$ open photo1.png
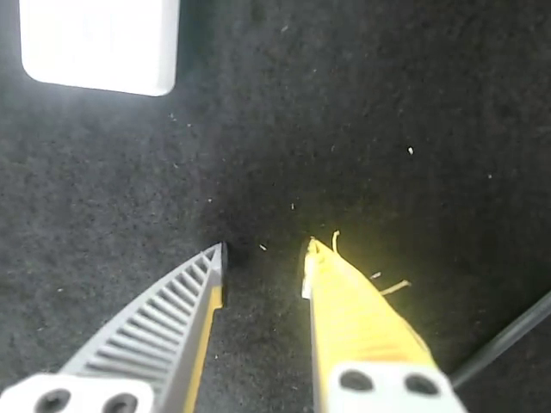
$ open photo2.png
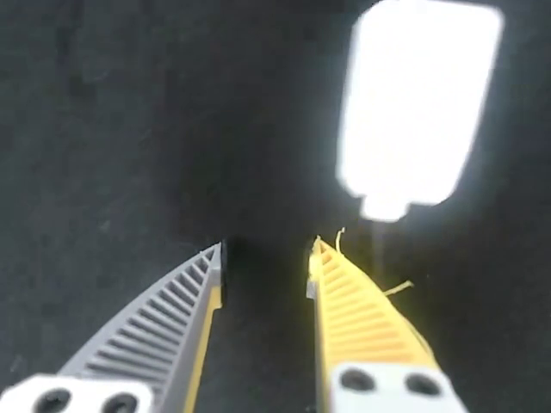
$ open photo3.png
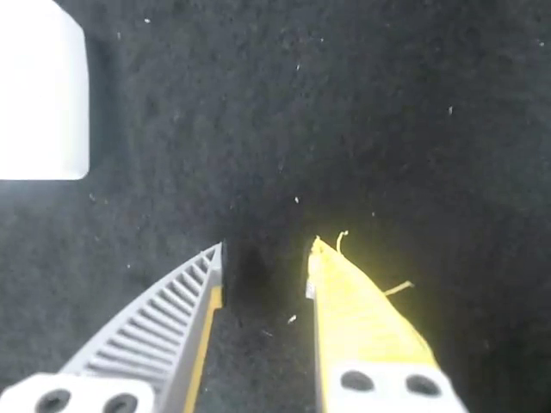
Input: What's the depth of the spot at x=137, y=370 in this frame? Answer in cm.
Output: The depth of the spot at x=137, y=370 is 7.8 centimetres.
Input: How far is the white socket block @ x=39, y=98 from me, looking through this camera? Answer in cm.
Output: Measured from the camera, the white socket block @ x=39, y=98 is 10.8 centimetres away.
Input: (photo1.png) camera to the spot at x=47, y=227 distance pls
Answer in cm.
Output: The camera sees the spot at x=47, y=227 at a depth of 14.3 centimetres.
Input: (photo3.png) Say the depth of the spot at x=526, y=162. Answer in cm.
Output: The picture puts the spot at x=526, y=162 at a depth of 13.0 centimetres.
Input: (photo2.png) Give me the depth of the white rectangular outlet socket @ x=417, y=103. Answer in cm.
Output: The depth of the white rectangular outlet socket @ x=417, y=103 is 12.0 centimetres.
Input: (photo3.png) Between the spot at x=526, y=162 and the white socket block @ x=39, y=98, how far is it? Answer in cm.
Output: Going straight from the white socket block @ x=39, y=98 to the spot at x=526, y=162 covers 15.1 centimetres.
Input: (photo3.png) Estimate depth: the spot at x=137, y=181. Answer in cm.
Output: Along the camera's viewing axis, the spot at x=137, y=181 is 12.9 centimetres out.
